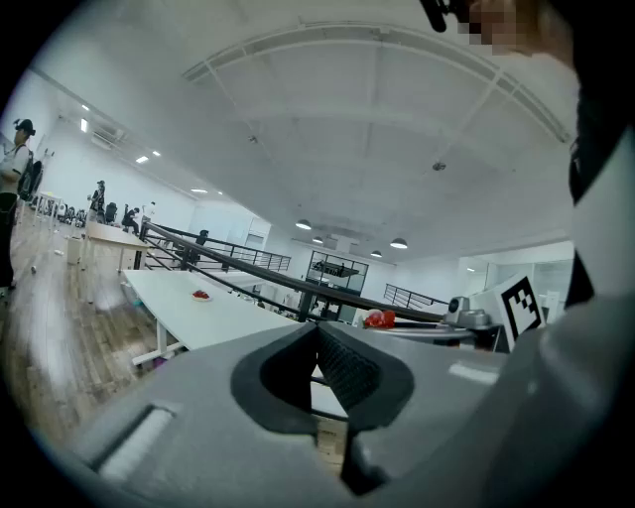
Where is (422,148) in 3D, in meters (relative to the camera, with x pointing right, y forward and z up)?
(2.069, 2.238, 2.023)

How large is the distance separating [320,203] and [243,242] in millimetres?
3688

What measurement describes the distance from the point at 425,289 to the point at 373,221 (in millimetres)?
3233

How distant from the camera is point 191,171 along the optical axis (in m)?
2.23

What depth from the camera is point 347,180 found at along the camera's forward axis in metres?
3.98

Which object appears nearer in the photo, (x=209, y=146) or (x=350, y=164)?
(x=209, y=146)

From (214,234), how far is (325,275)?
619.4 centimetres

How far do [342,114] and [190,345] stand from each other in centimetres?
349.2

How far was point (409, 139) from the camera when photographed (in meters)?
2.20

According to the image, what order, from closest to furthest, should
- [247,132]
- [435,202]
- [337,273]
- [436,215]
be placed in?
[247,132] → [435,202] → [436,215] → [337,273]

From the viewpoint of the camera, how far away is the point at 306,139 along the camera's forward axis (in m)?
2.96

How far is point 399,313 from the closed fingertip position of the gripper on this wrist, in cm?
114.2

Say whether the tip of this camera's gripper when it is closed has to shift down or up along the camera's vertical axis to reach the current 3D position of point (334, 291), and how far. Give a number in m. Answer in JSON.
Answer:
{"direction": "down", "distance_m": 0.237}

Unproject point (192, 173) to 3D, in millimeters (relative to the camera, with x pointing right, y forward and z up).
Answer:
(-2455, 2279, 1556)

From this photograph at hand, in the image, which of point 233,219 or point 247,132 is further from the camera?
point 233,219

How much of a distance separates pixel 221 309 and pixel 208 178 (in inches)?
126.67

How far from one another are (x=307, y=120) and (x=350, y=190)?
238.6cm

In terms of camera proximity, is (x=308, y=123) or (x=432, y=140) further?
(x=308, y=123)

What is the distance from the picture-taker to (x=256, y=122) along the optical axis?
8.162ft

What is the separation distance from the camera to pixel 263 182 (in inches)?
171.86

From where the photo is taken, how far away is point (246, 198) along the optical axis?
13.305ft

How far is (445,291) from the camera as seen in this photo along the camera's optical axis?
12.030 feet

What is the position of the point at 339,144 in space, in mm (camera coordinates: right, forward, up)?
(521, 2936, 2407)

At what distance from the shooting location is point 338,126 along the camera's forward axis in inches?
97.00

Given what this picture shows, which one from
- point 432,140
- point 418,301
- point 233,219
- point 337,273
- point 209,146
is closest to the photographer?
point 432,140

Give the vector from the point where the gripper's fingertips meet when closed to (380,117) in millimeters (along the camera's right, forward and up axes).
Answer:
(1106, 1872, 2391)

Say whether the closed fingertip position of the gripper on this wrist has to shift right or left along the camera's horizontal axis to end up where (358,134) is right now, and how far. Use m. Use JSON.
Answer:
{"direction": "right", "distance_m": 0.846}
